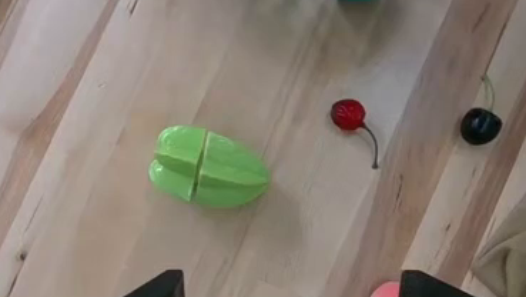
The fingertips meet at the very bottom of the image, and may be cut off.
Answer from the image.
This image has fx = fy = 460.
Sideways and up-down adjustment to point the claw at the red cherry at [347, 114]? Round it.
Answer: right by 5 cm / up by 1 cm
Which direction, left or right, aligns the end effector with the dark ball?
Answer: right
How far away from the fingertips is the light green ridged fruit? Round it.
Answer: approx. 19 cm
